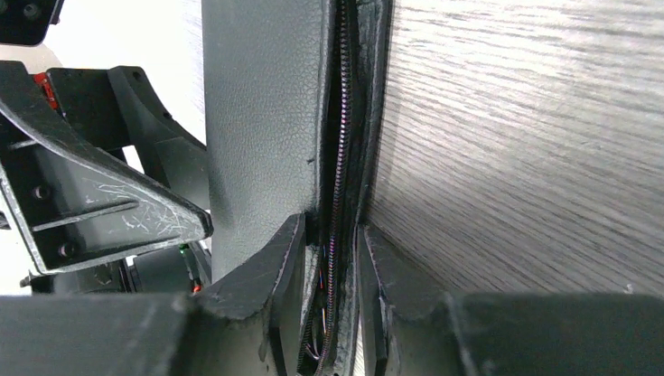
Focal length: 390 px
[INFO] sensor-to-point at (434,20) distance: 10.3 cm
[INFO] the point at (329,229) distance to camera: 14.7 cm
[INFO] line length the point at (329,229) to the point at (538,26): 9.4 cm
